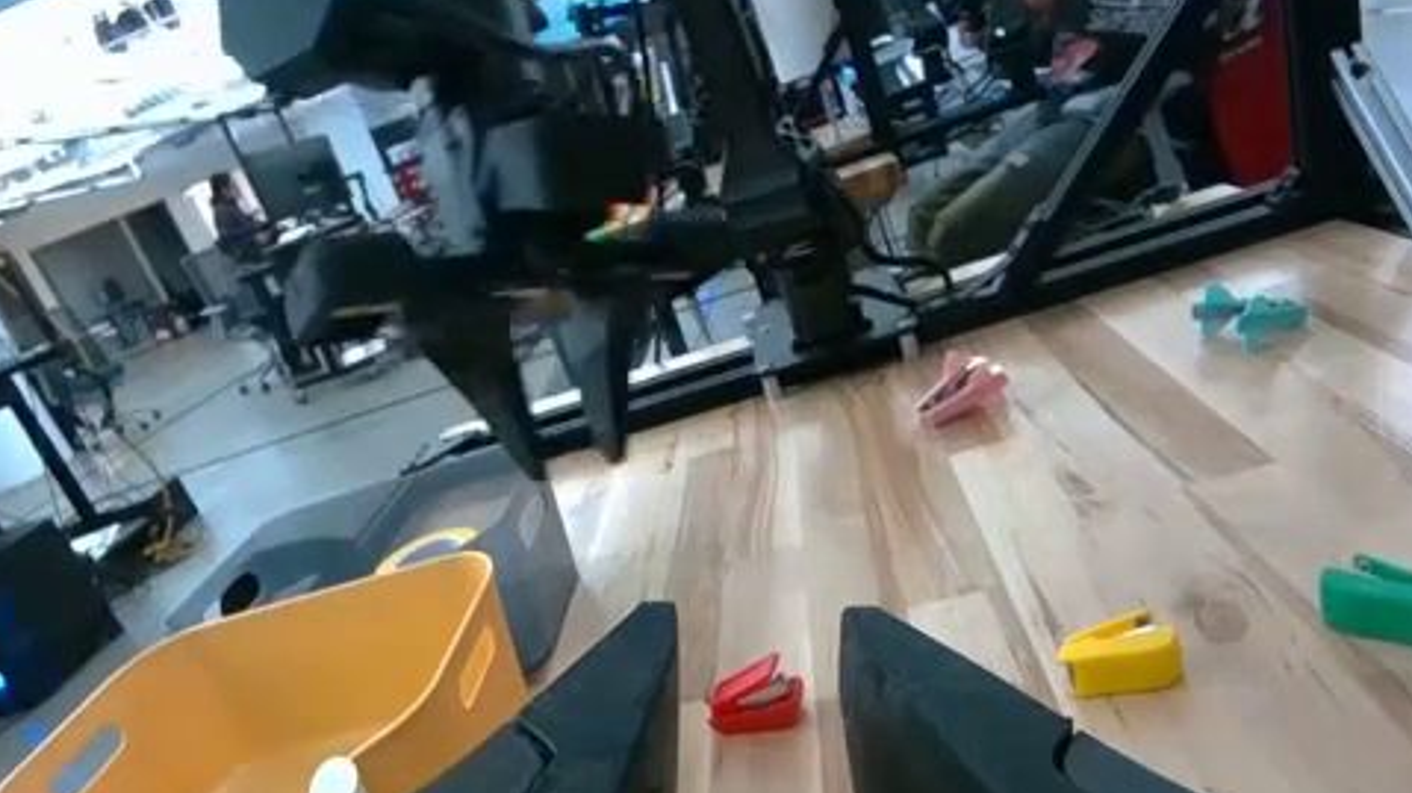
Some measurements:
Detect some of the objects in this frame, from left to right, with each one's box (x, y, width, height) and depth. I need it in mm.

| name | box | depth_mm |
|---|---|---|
| black office chair | [32, 360, 130, 88] | 4448 |
| black monitor | [245, 136, 106, 85] | 4839 |
| red stapler | [707, 654, 98, 80] | 386 |
| pink stapler | [917, 351, 91, 76] | 595 |
| yellow stapler | [1058, 610, 124, 89] | 331 |

